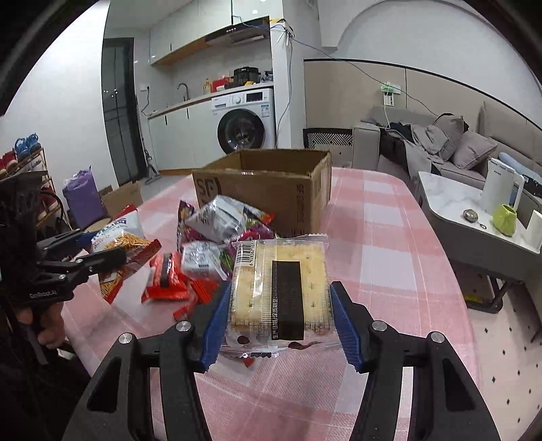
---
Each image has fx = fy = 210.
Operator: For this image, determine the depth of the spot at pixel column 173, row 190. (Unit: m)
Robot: 0.523
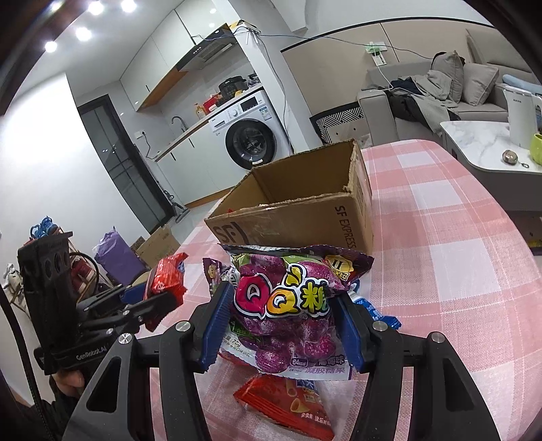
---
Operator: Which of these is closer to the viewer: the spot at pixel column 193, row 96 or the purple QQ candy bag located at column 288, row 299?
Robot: purple QQ candy bag located at column 288, row 299
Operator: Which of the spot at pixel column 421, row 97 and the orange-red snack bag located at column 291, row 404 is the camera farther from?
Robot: spot at pixel column 421, row 97
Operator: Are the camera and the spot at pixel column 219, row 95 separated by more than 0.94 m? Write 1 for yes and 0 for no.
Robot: 1
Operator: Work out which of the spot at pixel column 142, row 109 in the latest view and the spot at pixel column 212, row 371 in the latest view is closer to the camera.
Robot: spot at pixel column 212, row 371 in the latest view
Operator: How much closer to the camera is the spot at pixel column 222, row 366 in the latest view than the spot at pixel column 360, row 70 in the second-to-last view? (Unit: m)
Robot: 1.541
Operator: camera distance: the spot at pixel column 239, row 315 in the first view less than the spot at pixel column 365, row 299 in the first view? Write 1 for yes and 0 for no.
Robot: 1
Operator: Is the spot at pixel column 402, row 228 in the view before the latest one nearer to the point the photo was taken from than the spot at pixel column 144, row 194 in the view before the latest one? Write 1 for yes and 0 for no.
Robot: 1
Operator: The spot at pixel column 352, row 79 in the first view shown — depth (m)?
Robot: 1.845
